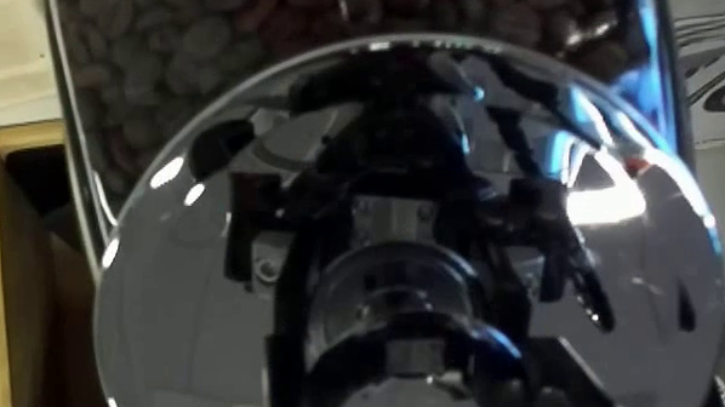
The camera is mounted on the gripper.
Operator: Quick one: the spot at [136, 103] nearer the lens than the spot at [308, 395]? Return a boolean.
Robot: false
Operator: What's the 3D distance the spot at [712, 16] to the spot at [592, 319]? (in inches)
Robot: 9.0 in
Operator: Give an estimate of the distance between the spot at [136, 103] and the spot at [308, 395]. (in inches)
Robot: 3.2 in
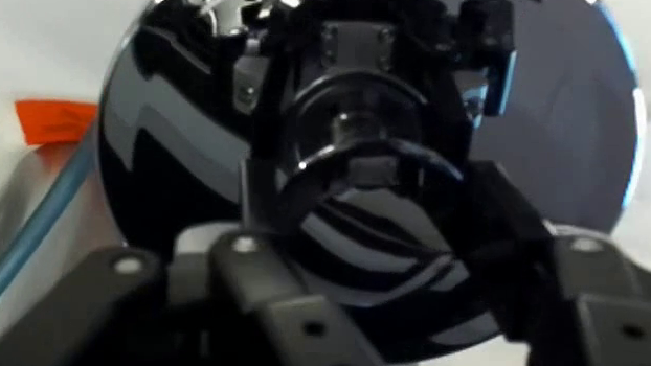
Operator: Quick one: the lid located at [366, 6] nearer the lens than the spot at [86, 220]? Return a boolean.
Robot: true
Operator: What's the 3D distance the spot at [405, 235] to the lid located at [366, 6]? (in inches)
Robot: 2.1 in
Operator: Give an estimate of the distance between the spot at [70, 239] and the spot at [86, 220]. (in inches)
Robot: 0.5 in
